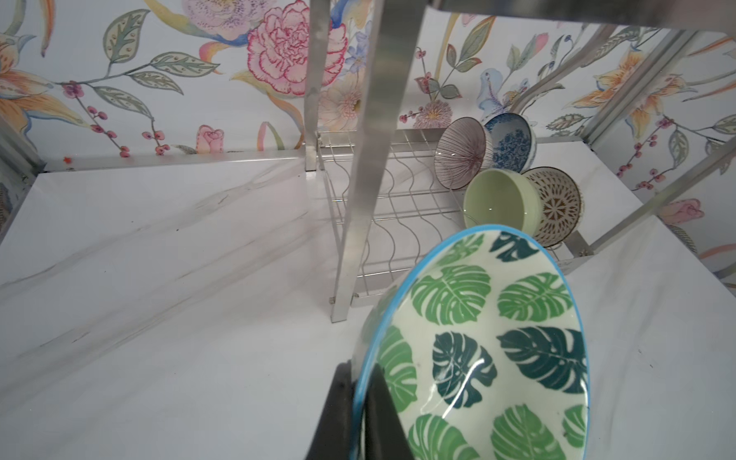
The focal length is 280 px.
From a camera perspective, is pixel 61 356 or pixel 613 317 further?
pixel 613 317

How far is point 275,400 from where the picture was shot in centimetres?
31.0

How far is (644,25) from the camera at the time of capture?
5.66 inches

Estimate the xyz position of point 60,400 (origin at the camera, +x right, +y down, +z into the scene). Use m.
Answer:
(-0.315, 0.164, 0.278)

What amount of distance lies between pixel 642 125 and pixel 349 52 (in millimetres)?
704

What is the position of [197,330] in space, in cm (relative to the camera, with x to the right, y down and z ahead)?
(-20.8, 11.5, 33.4)

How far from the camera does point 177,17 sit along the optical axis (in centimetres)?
35.8

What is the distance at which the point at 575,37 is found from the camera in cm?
55.1

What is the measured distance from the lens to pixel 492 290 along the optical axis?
143 mm

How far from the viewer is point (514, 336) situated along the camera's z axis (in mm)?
148

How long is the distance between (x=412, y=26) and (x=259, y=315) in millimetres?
341

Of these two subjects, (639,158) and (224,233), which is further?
(639,158)

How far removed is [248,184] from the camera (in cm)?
46.8

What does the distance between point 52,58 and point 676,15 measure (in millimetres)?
628

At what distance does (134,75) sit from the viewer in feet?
1.288

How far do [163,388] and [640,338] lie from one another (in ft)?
2.118

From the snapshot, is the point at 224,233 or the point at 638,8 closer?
the point at 638,8
